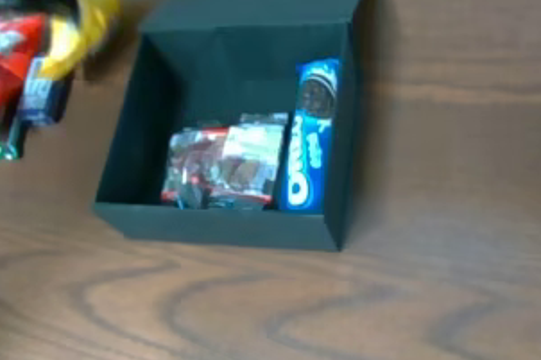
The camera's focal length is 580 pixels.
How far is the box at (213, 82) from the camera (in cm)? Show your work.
True span ≈ 20.8 cm
Edge pixels: (132, 74), (356, 98)
Span in the image = √((356 - 132)² + (98 - 74)²) = 225 px
Distance = focal length · true span / span in the image = 580 · 20.8 / 225 = 53.6 cm
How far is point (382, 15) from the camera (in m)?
0.577
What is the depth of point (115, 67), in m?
0.635
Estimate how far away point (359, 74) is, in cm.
55.8
